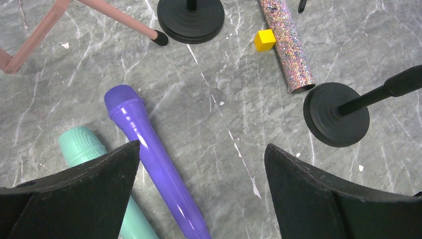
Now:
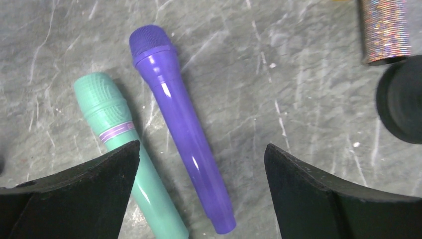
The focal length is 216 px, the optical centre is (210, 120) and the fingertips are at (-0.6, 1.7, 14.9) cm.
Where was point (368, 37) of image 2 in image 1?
[286, 74]
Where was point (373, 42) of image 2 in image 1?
[290, 77]
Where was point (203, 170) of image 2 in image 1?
[177, 194]
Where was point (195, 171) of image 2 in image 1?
[170, 197]
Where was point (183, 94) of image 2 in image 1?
[153, 134]
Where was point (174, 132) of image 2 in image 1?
[148, 167]
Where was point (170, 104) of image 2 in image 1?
[143, 144]
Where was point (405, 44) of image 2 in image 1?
[310, 76]
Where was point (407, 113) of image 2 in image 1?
[327, 124]
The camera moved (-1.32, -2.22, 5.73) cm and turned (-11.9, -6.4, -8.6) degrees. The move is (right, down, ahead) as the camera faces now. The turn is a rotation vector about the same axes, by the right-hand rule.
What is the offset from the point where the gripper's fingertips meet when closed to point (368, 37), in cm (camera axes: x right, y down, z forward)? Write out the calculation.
Same point in image 1: (286, 74)
Lens distortion: small
Corrected for the turn = (286, 74) rotated by (11.9, 6.4, 8.6) degrees = (331, 36)
Disparity in x = 331 - 368 = -37 px
Pixels from centre = 331 - 210 = 121 px
Depth = (focal length · move right - pixels from centre · move ahead) / disparity = (216 · (-1.32) - 121 · 5.73) / (-37) = (-285.12 - 693.33) / (-37) = -978.45 / (-37) = 26.4 cm
Right of the camera ≈ 19.6 cm
Down from the camera ≈ -10.3 cm
Offset = (right, down, depth) - fingertips = (19.6, -10.3, 26.4) - (-0.6, 1.7, 14.9) = (20.2, -12.0, 11.5) cm
Between the fingers? no
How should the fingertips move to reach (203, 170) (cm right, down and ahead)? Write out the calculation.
Same point in image 1: (177, 194)
Lens distortion: small
Corrected for the turn = (177, 194) rotated by (11.9, 6.4, 8.6) degrees = (195, 142)
Disparity in y = 142 - 170 = -28 px
Pixels from centre = 142 - 120 = 22 px
Depth = (focal length · move down - pixels from centre · move ahead) / disparity = (216 · (-2.22) - 22 · 5.73) / (-28) = (-479.52 - 126.06) / (-28) = -605.58 / (-28) = 21.6 cm
Right of the camera = (x - centre x) · depth / focal length = (203 - 210) · 21.6 / 216 = -0.7 cm
Down from the camera = (y - centre y) · depth / focal length = (170 - 120) · 21.6 / 216 = 5.0 cm
Offset = (right, down, depth) - fingertips = (-0.7, 5.0, 21.6) - (-0.6, 1.7, 14.9) = (-0.1, 3.3, 6.7) cm
Between the fingers? no
